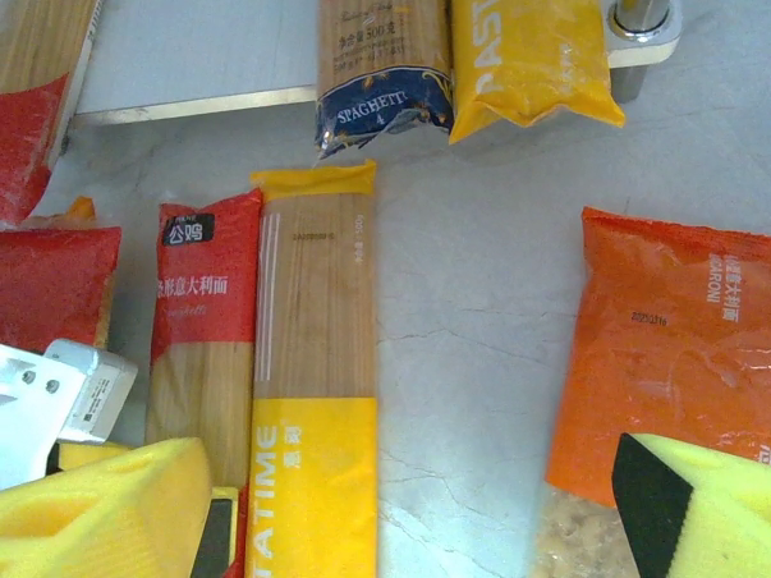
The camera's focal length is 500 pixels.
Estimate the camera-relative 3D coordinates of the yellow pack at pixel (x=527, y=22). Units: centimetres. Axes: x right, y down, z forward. (5.8, -11.7, 23.4)
